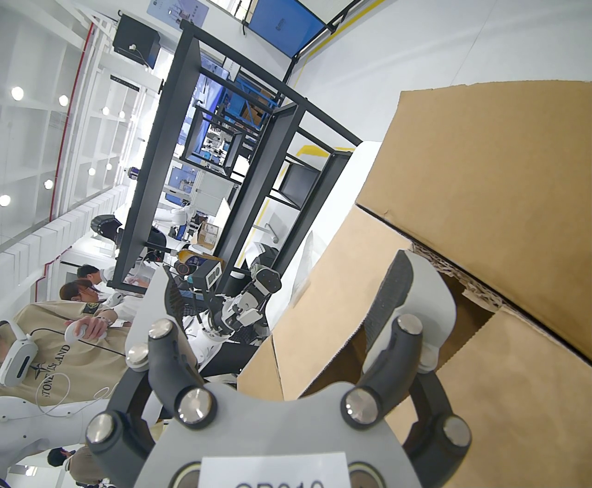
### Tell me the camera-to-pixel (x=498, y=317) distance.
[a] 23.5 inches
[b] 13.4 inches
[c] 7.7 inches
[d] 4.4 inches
d

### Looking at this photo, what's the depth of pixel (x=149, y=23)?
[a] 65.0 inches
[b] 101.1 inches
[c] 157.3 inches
b

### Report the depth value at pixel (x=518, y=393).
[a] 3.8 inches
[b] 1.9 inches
a

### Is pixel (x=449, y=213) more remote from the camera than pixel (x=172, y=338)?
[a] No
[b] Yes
b

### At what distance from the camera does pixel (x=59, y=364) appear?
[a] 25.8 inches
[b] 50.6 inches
a

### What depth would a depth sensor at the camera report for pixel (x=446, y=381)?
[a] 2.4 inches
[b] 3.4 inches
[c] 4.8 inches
c

